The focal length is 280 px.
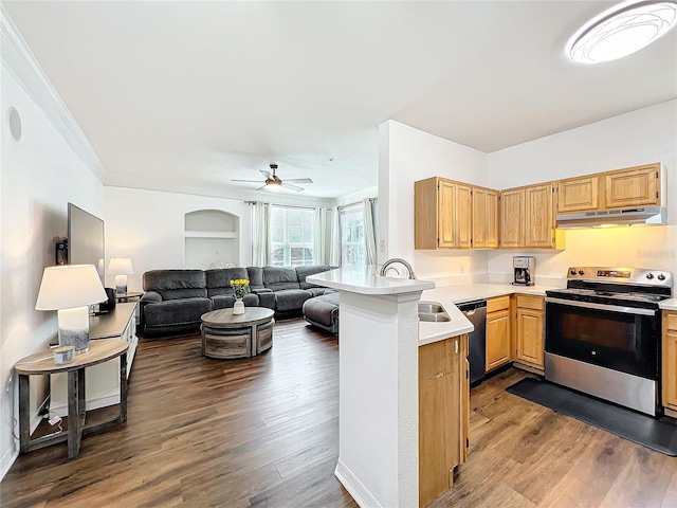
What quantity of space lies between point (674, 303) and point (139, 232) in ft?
24.1

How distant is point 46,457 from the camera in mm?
1878

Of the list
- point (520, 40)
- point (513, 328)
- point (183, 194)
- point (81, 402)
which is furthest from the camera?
point (183, 194)

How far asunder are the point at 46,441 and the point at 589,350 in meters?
4.43

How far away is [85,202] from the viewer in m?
3.82

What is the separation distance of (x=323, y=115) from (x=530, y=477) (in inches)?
128

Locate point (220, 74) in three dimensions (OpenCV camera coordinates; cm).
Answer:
(-91, -138, 219)

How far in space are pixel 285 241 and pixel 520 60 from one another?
5958 millimetres

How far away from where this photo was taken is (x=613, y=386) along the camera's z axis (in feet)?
8.16

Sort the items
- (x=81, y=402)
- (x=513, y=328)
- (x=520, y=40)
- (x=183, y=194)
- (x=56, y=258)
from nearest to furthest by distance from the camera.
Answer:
(x=520, y=40), (x=81, y=402), (x=56, y=258), (x=513, y=328), (x=183, y=194)

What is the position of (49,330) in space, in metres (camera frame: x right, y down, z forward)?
(-2.56, 0.68, 2.50)

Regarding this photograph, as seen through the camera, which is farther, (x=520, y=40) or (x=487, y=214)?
(x=487, y=214)

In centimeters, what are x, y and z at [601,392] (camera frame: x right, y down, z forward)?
(236, 124, 255)

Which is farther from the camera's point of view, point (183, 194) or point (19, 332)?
point (183, 194)

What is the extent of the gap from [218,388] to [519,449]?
261 cm

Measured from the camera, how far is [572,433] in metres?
2.13

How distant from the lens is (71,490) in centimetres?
162

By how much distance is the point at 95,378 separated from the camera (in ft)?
8.06

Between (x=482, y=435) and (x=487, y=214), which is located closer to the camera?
(x=482, y=435)

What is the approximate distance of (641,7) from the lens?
1535 mm

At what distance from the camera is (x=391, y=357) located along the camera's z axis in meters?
1.31

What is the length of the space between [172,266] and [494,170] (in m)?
6.04

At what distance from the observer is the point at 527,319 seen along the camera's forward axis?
10.2ft
